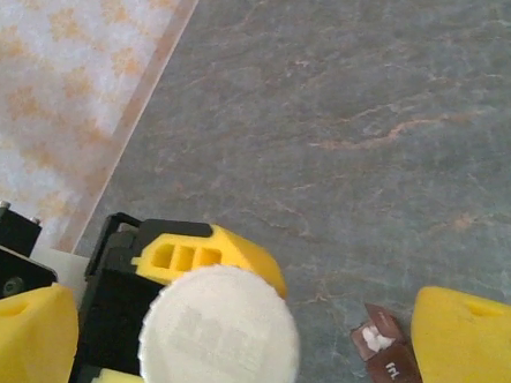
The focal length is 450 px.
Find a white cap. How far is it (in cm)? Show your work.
Position in the image: (218, 344)
Endpoints: (140, 342), (299, 342)
Apparent size = 299 − 140 = 159 px
True size ≈ 4.1 cm
Distance = focal length × true size / apparent size = 450 × 4.1 / 159 = 11.6 cm
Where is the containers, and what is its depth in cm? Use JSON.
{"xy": [385, 352], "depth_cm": 36.4}
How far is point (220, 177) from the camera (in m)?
0.59
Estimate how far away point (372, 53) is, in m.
0.52
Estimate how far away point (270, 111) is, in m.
0.58
